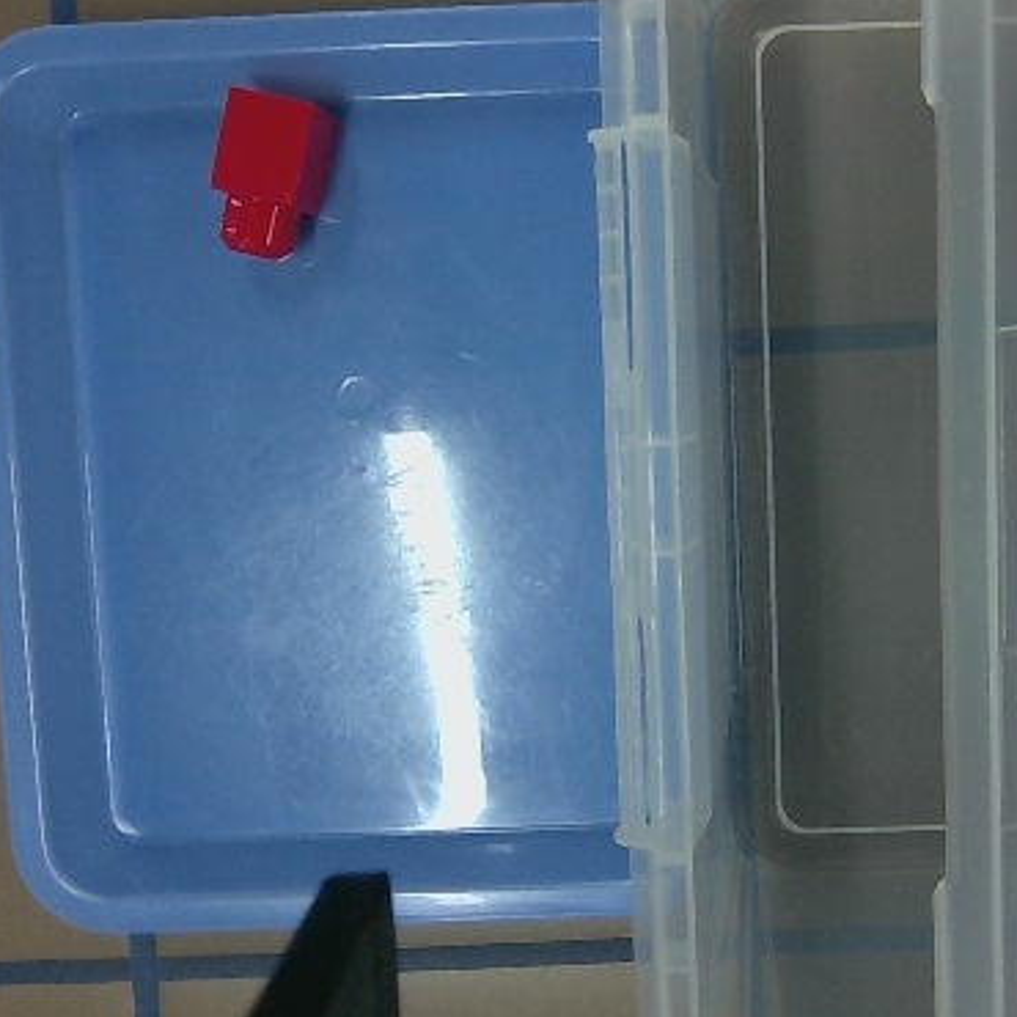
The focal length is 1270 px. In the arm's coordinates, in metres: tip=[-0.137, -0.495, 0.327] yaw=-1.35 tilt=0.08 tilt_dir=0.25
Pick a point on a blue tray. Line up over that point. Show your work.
Blue tray: pixel (295, 493)
Where the gripper would land: (721, 565)
Error right in the image ≈ -0.163 m
Error up in the image ≈ 0.026 m
Image right, in the arm's axes = (cos(yaw), sin(yaw)) = (cos(-1.35), sin(-1.35)) = (0.219, -0.976)
Image up, in the arm's axes = (-sin(yaw), cos(yaw)) = (0.976, 0.219)
Move = error right * image right + error up * image up = -0.163 * (0.219, -0.976) + 0.026 * (0.976, 0.219) = (-0.010, 0.165) m
Target = tip + move = (-0.137, -0.495) + (-0.010, 0.165) = (-0.147, -0.330) m
Length of the move = sqrt((-0.010)^2 + 0.165^2) = 0.165 m
Lined up to begin with (within 0.02 m)? 0.165 >= 0.02, so no
